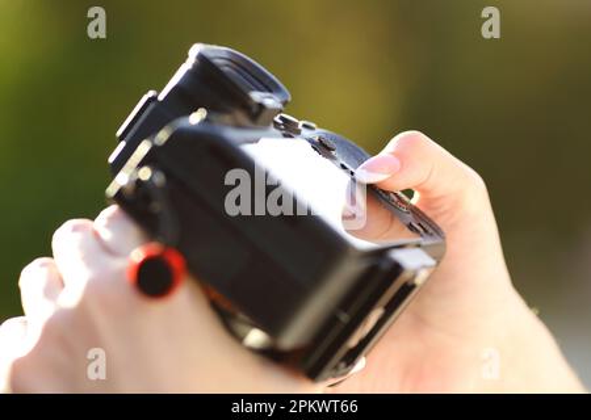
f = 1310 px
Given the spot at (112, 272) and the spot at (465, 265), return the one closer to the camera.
spot at (112, 272)

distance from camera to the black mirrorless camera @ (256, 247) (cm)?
40.4

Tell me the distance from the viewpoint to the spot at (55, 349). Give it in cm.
42.3

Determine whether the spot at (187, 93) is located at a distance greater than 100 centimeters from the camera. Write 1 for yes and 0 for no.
0

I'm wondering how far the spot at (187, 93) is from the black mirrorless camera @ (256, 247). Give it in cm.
8.0

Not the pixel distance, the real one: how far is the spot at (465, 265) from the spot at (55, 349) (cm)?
20.5

